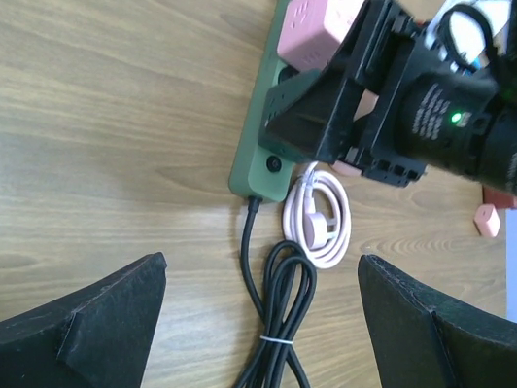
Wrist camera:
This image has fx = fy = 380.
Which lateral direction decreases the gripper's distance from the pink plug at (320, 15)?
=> Right
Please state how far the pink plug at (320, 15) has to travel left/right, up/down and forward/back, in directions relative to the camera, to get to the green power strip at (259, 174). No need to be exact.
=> Left by 5 cm; down by 12 cm; forward by 2 cm
